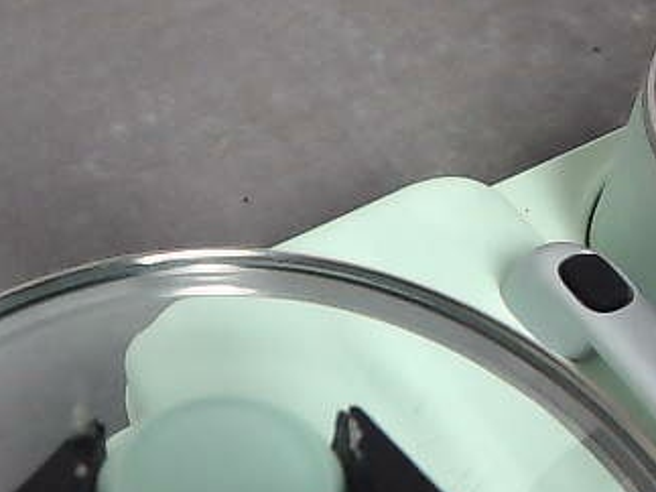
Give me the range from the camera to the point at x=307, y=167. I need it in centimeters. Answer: 49.3 centimeters.
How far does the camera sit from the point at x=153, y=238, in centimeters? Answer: 46.4 centimeters.
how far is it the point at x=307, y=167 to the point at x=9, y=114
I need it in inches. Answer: 6.9 inches.
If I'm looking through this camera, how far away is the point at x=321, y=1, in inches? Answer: 22.4 inches.
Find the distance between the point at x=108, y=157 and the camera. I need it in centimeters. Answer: 49.4 centimeters.
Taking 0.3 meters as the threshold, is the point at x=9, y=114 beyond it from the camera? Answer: Yes.
